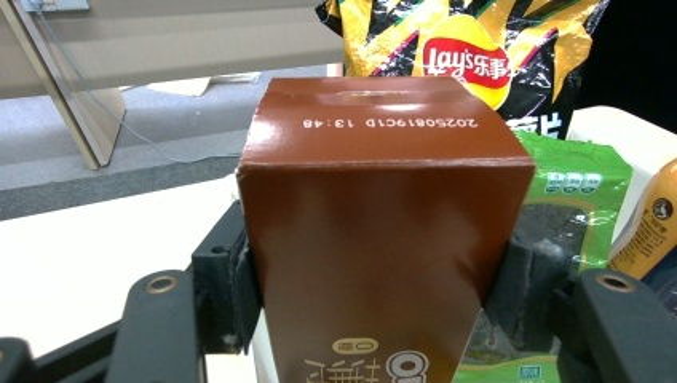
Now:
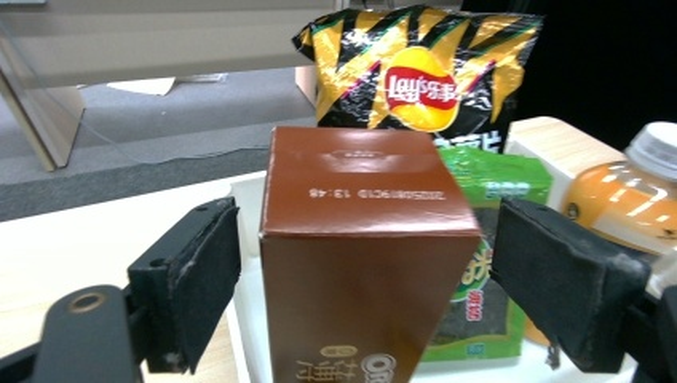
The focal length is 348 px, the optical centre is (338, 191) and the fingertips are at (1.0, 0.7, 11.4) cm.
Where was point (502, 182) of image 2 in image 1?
[566, 173]
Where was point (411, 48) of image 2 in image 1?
[454, 17]
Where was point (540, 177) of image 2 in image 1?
[615, 167]
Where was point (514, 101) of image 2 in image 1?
[579, 78]
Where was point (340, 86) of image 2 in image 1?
[371, 62]
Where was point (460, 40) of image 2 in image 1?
[513, 7]
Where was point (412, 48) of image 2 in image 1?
[456, 17]
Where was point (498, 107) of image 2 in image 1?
[560, 85]
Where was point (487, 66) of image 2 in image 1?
[547, 36]
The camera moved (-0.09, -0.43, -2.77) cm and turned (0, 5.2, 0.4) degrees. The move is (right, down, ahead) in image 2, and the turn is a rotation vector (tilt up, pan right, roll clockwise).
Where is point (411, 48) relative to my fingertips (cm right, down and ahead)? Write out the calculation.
Same point in image 1: (454, 17)
Lens distortion: small
Without the rotation = (454, 17) rotated by (0, -5.2, -0.4) degrees = (419, 21)
Parallax in y = 21 - 48 = -27 px
Pixels from centre = 21 - 191 = -170 px
Depth = (focal length * move down - pixels from centre * move ahead) / parallax = (348 * (-0.43) - (-170) * (-2.77)) / (-27) = (-149.64 - 470.9) / (-27) = -620.54 / (-27) = 23.0 cm
Right of the camera ≈ 4.9 cm
Down from the camera ≈ -9.6 cm
From the fingertips = (right, down, depth) - fingertips = (4.9, -9.6, 23.0) - (1.0, 0.7, 11.4) = (3.9, -10.3, 11.6) cm
Between the fingers? no
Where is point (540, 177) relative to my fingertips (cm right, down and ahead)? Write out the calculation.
Same point in image 1: (615, 167)
Lens distortion: small
Without the rotation = (615, 167) rotated by (0, -5.2, -0.4) degrees = (567, 167)
Parallax in x = 567 - 540 = 27 px
Pixels from centre = 567 - 338 = 229 px
Depth = (focal length * move right - pixels from centre * move ahead) / parallax = (348 * (-0.09) - 229 * (-2.77)) / 27 = (-31.32 - (-634.33)) / 27 = 603.01 / 27 = 22.3 cm
Right of the camera ≈ 13.1 cm
Down from the camera ≈ -0.9 cm
From the fingertips = (right, down, depth) - fingertips = (13.1, -0.9, 22.3) - (1.0, 0.7, 11.4) = (12.1, -1.6, 10.9) cm
Between the fingers? no
